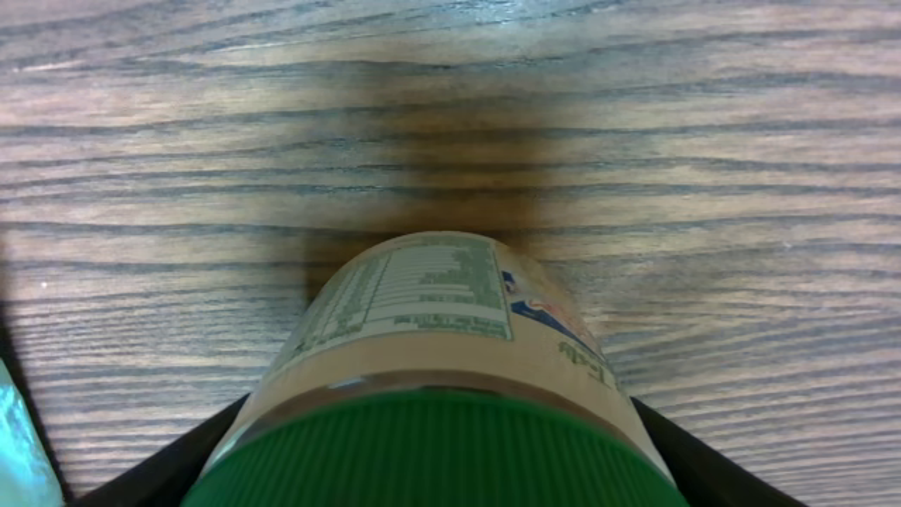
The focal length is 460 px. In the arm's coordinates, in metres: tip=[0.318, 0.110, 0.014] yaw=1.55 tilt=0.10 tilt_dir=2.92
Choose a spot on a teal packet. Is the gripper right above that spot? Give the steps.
Teal packet: at (30, 485)
Spot straight below the gripper: (445, 360)
Offset right in the picture ≈ -0.110 m
Offset up in the picture ≈ -0.035 m
Picture right, in the arm's axes = (cos(yaw), sin(yaw)) = (cos(1.55), sin(1.55)) = (0.021, 1.000)
Picture up, in the arm's axes = (-sin(yaw), cos(yaw)) = (-1.000, 0.021)
Move = offset right × picture right + offset up × picture up = -0.110 × (0.021, 1.000) + (-0.035) × (-1.000, 0.021) = (0.033, -0.111) m
New position = tip + move = (0.318, 0.110) + (0.033, -0.111) = (0.351, -0.001) m
Distance to move = √(0.033² + (-0.111)²) = 0.116 m
Lined up (within 0.02 m)? 0.116 ≥ 0.02, so no
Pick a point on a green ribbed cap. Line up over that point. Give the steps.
Green ribbed cap: at (442, 448)
Spot straight below the gripper: (445, 360)
Offset right in the picture ≈ -0.002 m
Offset up in the picture ≈ 0.026 m, after correcting for the viewing angle (in raw pixels, the point is below the landing spot)
Picture right, in the arm's axes = (cos(yaw), sin(yaw)) = (cos(1.55), sin(1.55)) = (0.021, 1.000)
Picture up, in the arm's axes = (-sin(yaw), cos(yaw)) = (-1.000, 0.021)
Move = offset right × picture right + offset up × picture up = -0.002 × (0.021, 1.000) + 0.026 × (-1.000, 0.021) = (-0.026, -0.001) m
New position = tip + move = (0.318, 0.110) + (-0.026, -0.001) = (0.292, 0.109) m
Distance to move = √((-0.026)² + (-0.001)²) = 0.026 m
Lined up before moving (within 0.02 m)? 0.026 ≥ 0.02, so no
